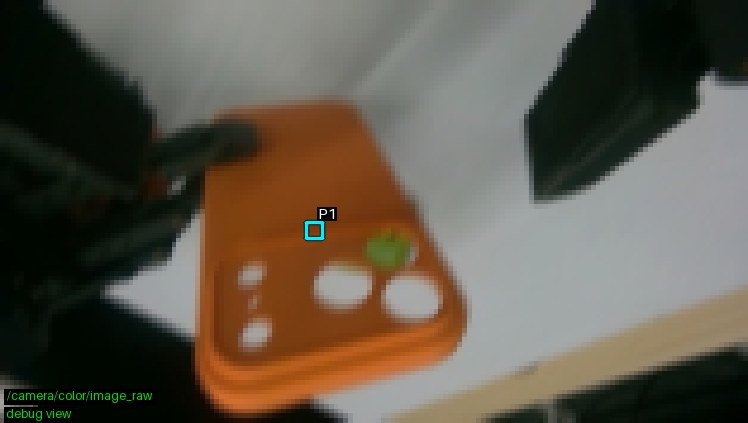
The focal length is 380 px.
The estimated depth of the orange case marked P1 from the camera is 0.124 metres.
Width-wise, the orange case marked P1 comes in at 0.070 metres.
